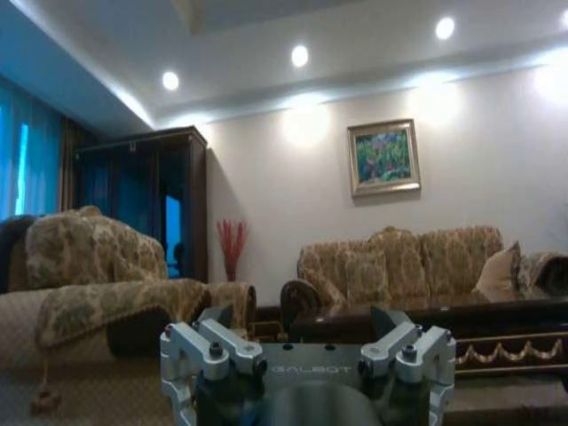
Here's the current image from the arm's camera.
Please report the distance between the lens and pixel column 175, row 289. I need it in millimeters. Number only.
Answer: 1090
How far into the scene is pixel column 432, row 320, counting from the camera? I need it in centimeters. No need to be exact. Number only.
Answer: 120
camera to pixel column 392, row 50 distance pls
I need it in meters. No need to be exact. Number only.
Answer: 3.32
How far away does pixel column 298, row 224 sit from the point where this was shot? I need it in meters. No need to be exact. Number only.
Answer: 3.47
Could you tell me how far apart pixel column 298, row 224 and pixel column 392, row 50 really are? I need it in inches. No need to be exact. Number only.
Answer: 74
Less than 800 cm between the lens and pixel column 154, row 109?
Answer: yes
